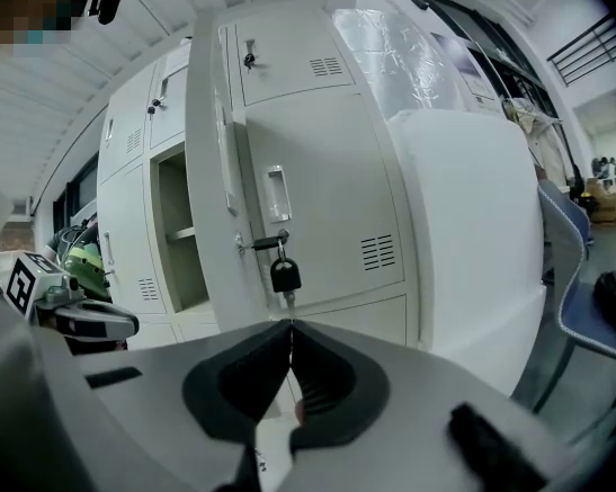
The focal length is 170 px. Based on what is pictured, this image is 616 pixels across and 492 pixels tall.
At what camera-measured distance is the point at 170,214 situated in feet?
1.329

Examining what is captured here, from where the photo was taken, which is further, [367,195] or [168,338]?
[168,338]

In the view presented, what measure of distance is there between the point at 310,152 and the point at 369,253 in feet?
0.754

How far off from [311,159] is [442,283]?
1.166 ft

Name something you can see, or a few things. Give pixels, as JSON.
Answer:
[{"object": "black padlock", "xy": [285, 275]}]

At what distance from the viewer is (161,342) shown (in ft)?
1.185

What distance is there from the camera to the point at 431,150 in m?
0.278

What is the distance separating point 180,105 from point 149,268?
45.9 centimetres

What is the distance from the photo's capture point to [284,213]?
0.309m

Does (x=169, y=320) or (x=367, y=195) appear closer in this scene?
(x=367, y=195)

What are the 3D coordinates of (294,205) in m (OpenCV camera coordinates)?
(-0.025, -0.076, 0.311)

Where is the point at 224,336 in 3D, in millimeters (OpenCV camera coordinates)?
(-43, 49, 79)

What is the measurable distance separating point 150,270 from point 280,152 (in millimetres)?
445

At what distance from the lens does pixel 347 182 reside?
31.4cm

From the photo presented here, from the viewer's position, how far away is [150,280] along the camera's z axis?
0.343m

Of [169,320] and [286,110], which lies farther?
[169,320]

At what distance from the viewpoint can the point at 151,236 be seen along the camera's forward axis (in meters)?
0.331

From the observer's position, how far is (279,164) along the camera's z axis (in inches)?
12.05
